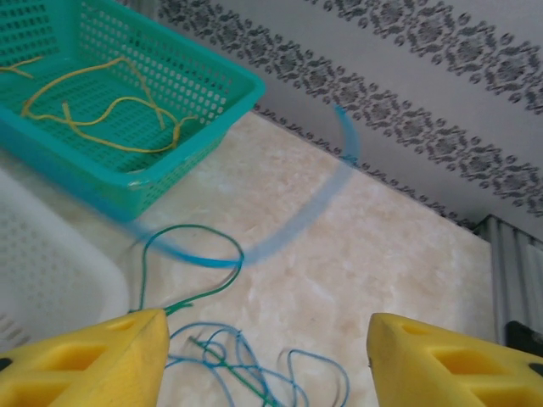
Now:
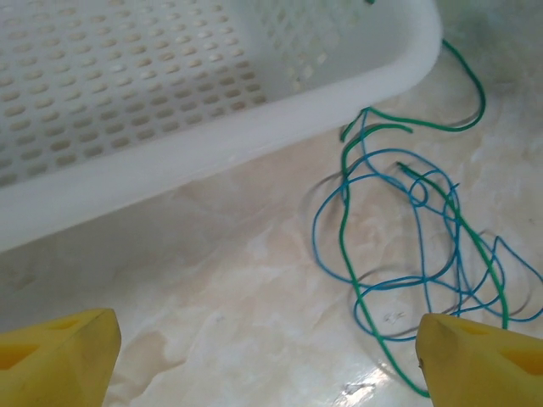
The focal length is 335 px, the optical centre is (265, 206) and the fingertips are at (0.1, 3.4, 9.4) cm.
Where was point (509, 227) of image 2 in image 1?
[300, 335]
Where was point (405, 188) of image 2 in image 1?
[199, 360]
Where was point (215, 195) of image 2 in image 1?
out of view
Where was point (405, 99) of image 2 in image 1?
[178, 283]
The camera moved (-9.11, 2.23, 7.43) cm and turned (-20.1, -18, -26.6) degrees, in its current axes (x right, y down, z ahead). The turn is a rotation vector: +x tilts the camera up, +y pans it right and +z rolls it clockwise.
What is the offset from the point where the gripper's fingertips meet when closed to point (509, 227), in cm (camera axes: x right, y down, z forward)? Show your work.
Same point in image 1: (300, 335)
Lens distortion: small
With the camera's turn undone = (300, 335) rotated by (20.1, 18, 26.6) degrees = (368, 244)
Parallax in x = 368 - 509 = -141 px
Pixels from centre = 368 - 265 = 103 px
Depth = (focal length · move right - pixels from centre · move ahead) / parallax = (335 · (-9.11) - 103 · 7.43) / (-141) = (-3051.85 - 765.29) / (-141) = -3817.14 / (-141) = 27.1 cm
Right of the camera ≈ 20.0 cm
Down from the camera ≈ 1.8 cm
From the fingertips = (right, down, depth) - fingertips = (20.0, 1.8, 27.1) - (0.1, 3.4, 9.4) = (19.9, -1.6, 17.7) cm
If I closed now, would that point be between the fingertips? no
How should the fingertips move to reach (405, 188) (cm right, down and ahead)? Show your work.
Same point in image 1: (199, 360)
Lens distortion: small
With the camera's turn undone = (199, 360) rotated by (20.1, 18, 26.6) degrees = (274, 216)
Parallax in x = 274 - 405 = -131 px
Pixels from centre = 274 - 265 = 9 px
Depth = (focal length · move right - pixels from centre · move ahead) / parallax = (335 · (-9.11) - 9 · 7.43) / (-131) = (-3051.85 - 66.87) / (-131) = -3118.72 / (-131) = 23.8 cm
Right of the camera = (x - centre x) · depth / focal length = (405 - 265) · 23.8 / 335 = 9.9 cm
Down from the camera = (y - centre y) · depth / focal length = (188 - 206) · 23.8 / 335 = -1.3 cm
From the fingertips = (right, down, depth) - fingertips = (9.9, -1.3, 23.8) - (0.1, 3.4, 9.4) = (9.8, -4.7, 14.4) cm
If I closed now, would that point be between the fingertips? no
